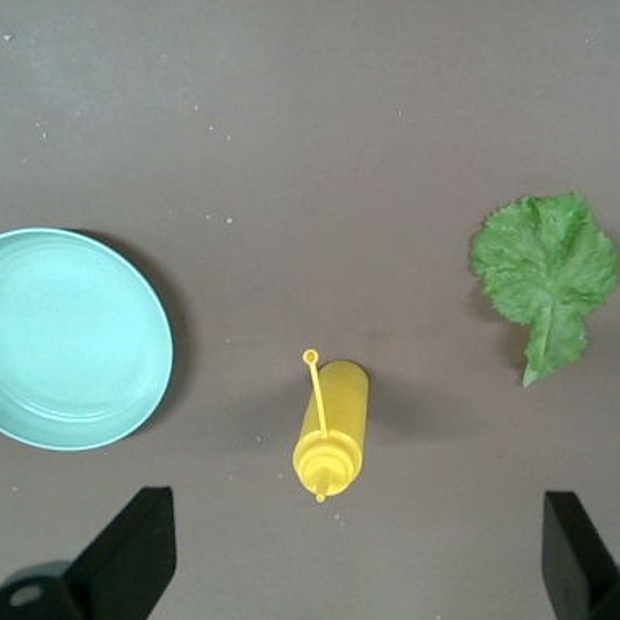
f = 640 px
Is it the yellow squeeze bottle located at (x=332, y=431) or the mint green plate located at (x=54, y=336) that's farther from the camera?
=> mint green plate
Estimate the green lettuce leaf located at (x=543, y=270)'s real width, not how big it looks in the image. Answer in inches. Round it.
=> 4
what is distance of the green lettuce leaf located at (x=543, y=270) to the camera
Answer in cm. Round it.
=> 54
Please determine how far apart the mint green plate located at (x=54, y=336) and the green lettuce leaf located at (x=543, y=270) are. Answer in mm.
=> 430
